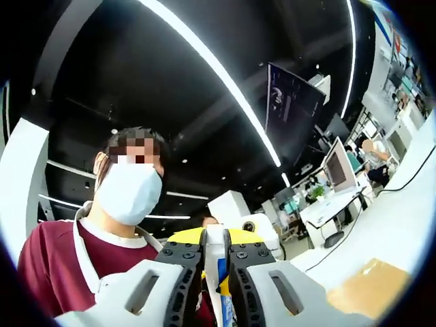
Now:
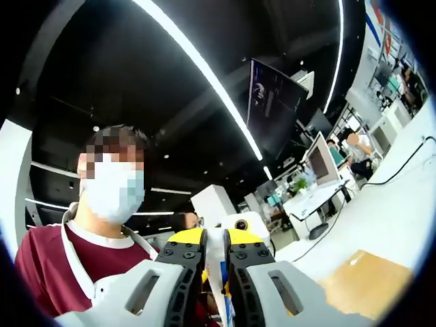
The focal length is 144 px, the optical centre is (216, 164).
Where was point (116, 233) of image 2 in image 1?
[129, 233]
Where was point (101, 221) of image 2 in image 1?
[114, 220]
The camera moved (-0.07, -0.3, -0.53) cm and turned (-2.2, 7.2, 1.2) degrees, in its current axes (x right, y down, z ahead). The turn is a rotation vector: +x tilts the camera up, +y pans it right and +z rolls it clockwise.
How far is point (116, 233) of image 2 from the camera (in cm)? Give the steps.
Same point in image 1: (129, 233)
Lens distortion: too large to triangulate
Depth ≈ 27.1 cm
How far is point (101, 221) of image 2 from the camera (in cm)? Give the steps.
Same point in image 1: (114, 220)
Lens distortion: too large to triangulate
Depth ≈ 24.6 cm
